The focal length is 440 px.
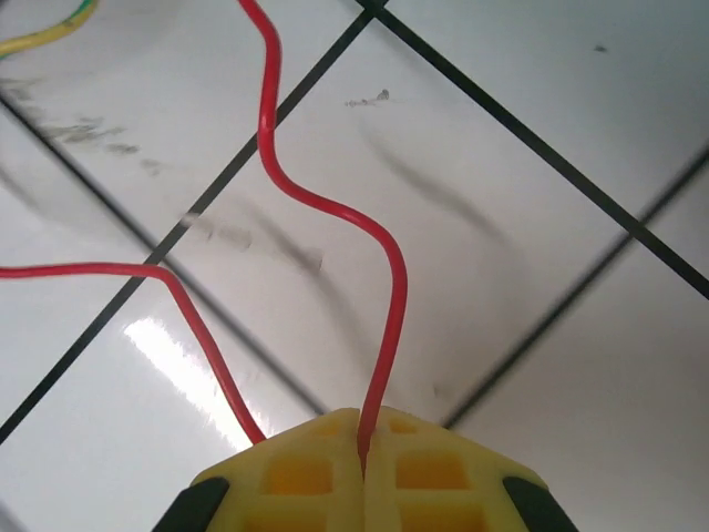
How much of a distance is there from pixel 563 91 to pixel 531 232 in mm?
41

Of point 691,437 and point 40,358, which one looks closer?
point 691,437

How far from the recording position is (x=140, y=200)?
13.8 centimetres

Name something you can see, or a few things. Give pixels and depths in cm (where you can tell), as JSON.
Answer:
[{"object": "red cable", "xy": [401, 290]}, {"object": "yellow-green strand", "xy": [44, 36]}, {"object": "white tiled table", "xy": [554, 366], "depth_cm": 12.3}]

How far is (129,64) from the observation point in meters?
0.139

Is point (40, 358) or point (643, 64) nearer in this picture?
point (643, 64)

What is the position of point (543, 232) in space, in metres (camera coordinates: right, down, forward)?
(0.054, -0.011, 0.124)

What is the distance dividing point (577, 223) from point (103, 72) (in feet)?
0.504

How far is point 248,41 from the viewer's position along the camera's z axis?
0.441 ft

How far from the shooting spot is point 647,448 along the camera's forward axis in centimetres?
12.0

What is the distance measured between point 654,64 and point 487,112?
0.153 feet

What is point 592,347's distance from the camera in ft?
0.399

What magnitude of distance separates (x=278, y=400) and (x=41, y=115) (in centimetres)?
12.1

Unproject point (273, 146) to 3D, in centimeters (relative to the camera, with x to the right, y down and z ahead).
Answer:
(-2.4, -3.7, 13.2)

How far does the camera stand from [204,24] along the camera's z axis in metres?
0.136

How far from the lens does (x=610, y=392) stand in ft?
0.397

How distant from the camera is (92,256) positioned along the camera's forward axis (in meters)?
0.140
